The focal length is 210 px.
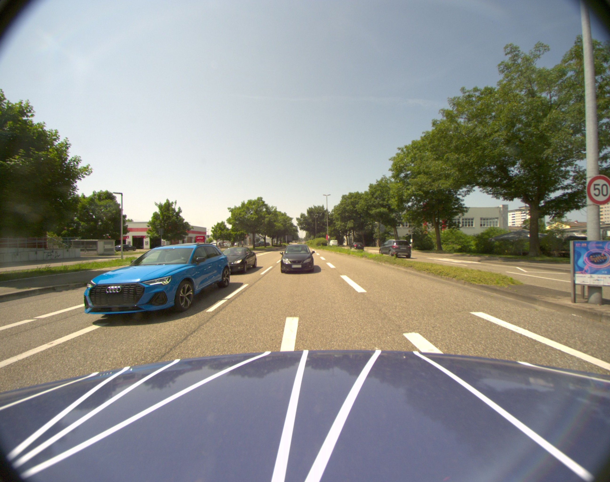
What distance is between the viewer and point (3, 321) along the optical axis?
525 centimetres

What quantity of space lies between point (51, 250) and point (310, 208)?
63.0m

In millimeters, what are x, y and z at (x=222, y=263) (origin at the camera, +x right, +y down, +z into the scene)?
(-2921, 710, 7496)

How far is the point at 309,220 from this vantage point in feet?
243

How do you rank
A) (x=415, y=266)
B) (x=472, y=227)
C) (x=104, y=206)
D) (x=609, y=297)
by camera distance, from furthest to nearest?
(x=472, y=227)
(x=104, y=206)
(x=415, y=266)
(x=609, y=297)

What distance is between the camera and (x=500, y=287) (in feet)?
20.2

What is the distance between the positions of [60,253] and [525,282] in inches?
1298

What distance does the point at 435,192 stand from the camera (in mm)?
23802

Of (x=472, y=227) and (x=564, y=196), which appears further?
(x=472, y=227)

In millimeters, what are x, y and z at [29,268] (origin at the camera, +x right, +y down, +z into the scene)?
(-17981, 1629, 13903)

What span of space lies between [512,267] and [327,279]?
13612mm

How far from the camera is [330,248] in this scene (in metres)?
33.4

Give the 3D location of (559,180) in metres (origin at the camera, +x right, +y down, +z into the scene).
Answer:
(16.67, -4.14, 14.10)

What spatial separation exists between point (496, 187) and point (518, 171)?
237 cm

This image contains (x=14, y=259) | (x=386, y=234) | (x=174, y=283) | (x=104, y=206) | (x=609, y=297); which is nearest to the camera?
(x=174, y=283)

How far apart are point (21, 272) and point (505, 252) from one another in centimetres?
3927

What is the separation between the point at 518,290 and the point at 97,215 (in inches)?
1727

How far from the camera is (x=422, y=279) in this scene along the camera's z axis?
873 cm

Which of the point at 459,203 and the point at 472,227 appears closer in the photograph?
the point at 459,203

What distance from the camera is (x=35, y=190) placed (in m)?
9.69

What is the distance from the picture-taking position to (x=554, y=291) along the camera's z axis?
264 inches

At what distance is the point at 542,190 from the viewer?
51.2 feet

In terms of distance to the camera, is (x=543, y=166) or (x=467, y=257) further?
(x=467, y=257)
